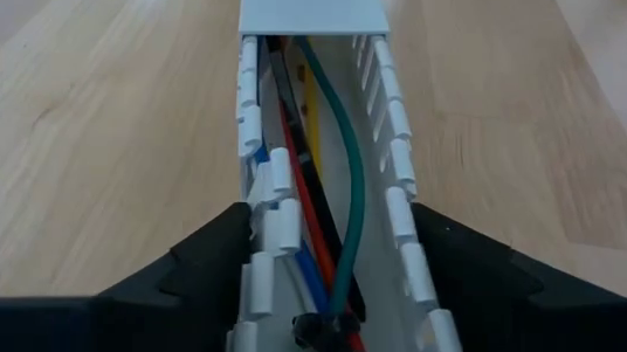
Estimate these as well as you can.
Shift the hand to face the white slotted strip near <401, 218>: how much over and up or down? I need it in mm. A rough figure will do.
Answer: right by 15 mm; up by 10 mm
